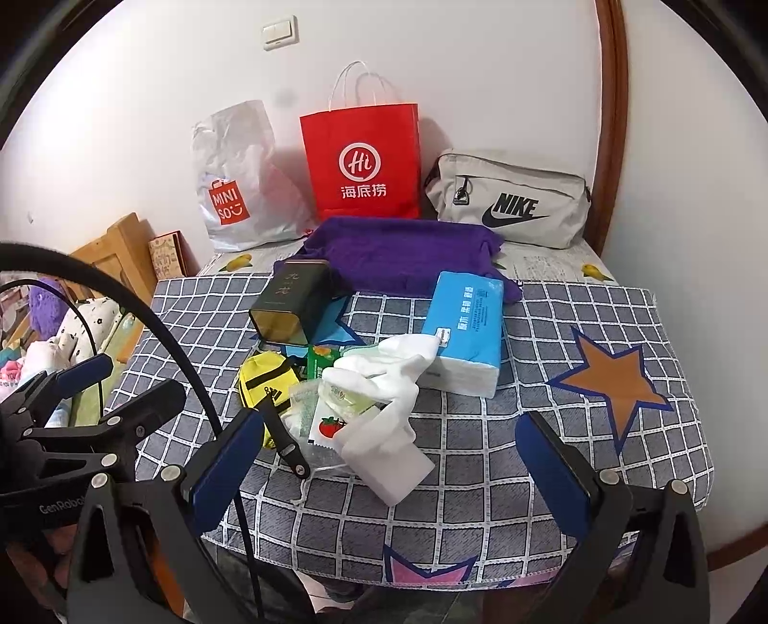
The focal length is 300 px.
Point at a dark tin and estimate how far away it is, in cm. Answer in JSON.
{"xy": [293, 307], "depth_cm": 35.0}
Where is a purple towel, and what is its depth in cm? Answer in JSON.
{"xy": [399, 255], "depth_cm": 53.2}
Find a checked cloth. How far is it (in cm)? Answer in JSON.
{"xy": [576, 394], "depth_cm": 28.8}
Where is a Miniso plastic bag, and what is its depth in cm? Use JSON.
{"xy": [240, 183], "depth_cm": 47.7}
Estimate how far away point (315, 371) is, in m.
0.315
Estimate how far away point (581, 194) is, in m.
0.502
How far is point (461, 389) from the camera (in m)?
0.309
